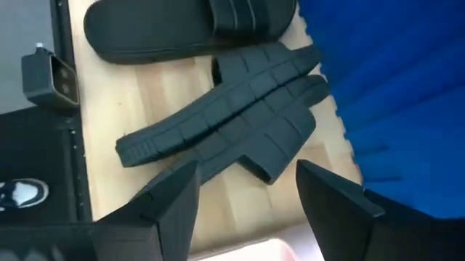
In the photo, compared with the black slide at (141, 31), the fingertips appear lower.
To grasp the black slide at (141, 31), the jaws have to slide left.
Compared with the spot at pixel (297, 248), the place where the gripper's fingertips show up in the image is higher.
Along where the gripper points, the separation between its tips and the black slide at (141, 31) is 198 millimeters.
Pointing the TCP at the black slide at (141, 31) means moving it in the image up.
